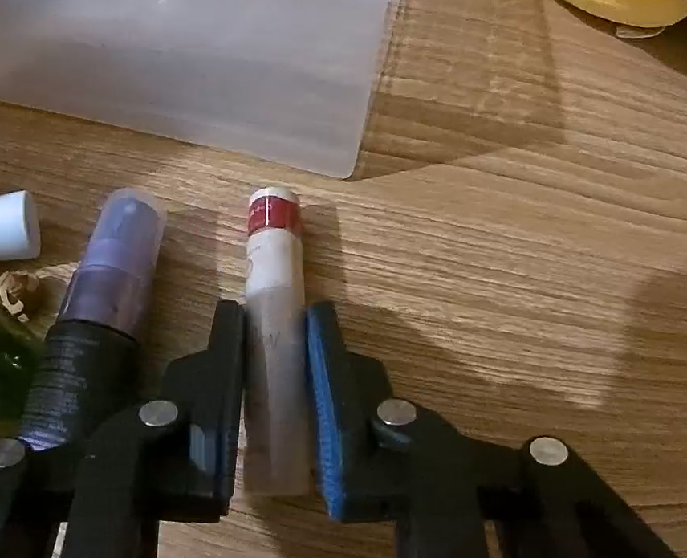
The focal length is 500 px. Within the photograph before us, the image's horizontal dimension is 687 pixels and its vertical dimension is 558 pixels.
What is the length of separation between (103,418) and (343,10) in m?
0.11

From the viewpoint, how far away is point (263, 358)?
0.11 metres

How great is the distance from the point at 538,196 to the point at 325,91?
8.5 centimetres

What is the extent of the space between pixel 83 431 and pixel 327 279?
7.9 cm

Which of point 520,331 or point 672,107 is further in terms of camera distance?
point 672,107

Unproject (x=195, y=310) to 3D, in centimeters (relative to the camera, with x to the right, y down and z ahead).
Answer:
(-4.1, 0.9, 13.5)

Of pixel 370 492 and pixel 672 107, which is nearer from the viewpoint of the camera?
pixel 370 492

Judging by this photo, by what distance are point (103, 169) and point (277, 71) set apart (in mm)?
76

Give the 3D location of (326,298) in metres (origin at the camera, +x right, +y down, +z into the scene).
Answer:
(-0.005, 0.005, 0.140)

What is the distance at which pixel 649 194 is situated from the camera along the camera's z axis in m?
0.17

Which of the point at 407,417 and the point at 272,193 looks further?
the point at 272,193

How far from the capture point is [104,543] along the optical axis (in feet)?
0.17

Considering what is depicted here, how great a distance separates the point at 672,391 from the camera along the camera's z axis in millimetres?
132

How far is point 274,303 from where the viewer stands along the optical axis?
0.12 meters

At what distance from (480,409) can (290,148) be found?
0.10 m

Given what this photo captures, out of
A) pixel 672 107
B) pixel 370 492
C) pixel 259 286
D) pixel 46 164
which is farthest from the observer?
pixel 672 107

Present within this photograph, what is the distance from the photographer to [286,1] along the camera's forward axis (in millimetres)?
101

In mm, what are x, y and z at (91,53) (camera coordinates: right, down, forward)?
(-79, -70, 130)

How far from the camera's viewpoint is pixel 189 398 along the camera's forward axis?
84 millimetres

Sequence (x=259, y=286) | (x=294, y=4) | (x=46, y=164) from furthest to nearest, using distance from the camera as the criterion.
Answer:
(x=46, y=164)
(x=259, y=286)
(x=294, y=4)

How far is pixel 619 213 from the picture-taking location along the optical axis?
16.3 cm

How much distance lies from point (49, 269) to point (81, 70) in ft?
0.23

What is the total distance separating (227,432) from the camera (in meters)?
0.08
